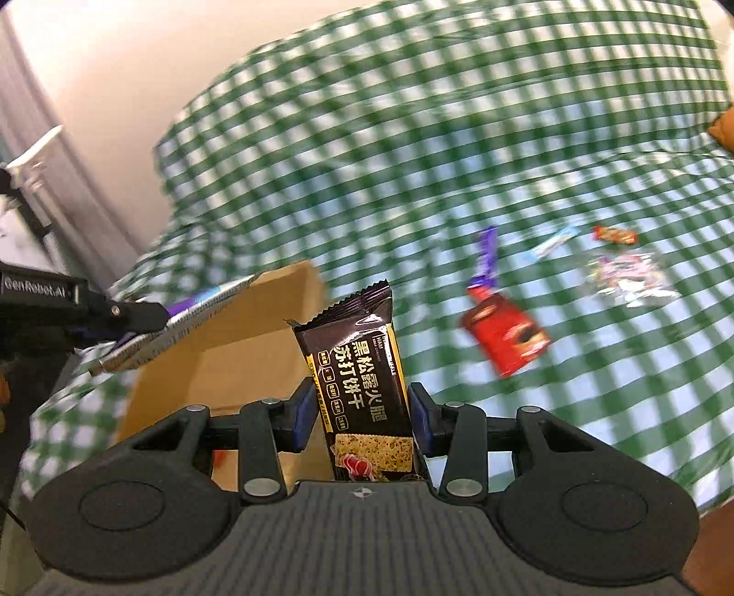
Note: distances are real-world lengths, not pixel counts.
The estimated distance from the point at (x=640, y=344) to the point at (x=328, y=27) is 73.1 cm.
As the crow flies, the point at (x=579, y=189) to the point at (x=73, y=323) is 70.5 cm.
Looking through the camera, the point at (x=323, y=274) is about 64.2 cm away.
The point at (x=309, y=171) and the point at (x=101, y=196) sit about 80.0 cm from each other.
